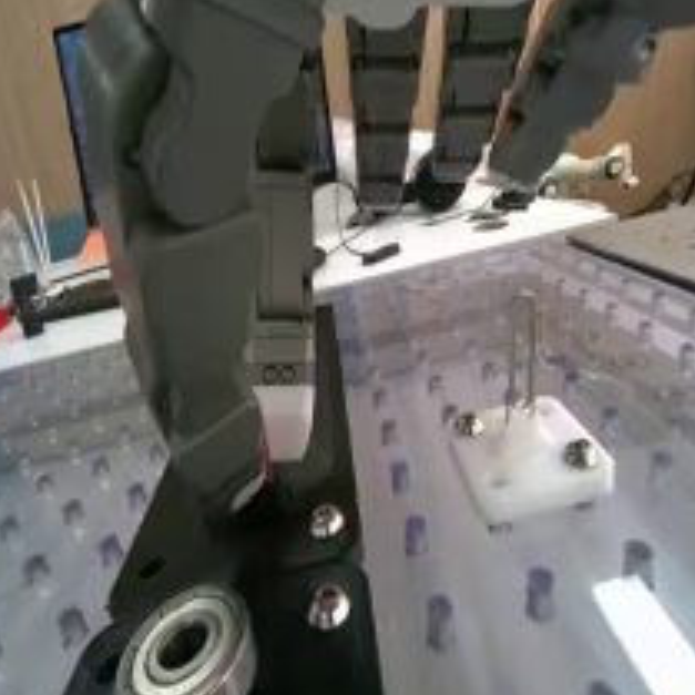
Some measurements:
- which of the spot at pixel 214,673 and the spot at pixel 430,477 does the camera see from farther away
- The spot at pixel 430,477
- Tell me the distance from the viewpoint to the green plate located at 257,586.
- I'd need a view that shows the green plate, and this one doesn't.
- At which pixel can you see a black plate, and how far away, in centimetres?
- 337,606, 10.4 cm
